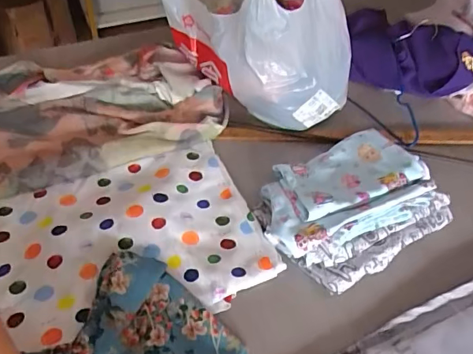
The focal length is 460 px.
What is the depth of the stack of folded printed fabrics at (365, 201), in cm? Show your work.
Edge pixels: (279, 252), (418, 156)
True size: about 23.3 cm
Size in pixels = sqrt((418 - 279)^2 + (252 - 156)^2) = 169 px
Depth = focal length * true size / size in pixels = 460 * 23.3 / 169 = 63.4 cm
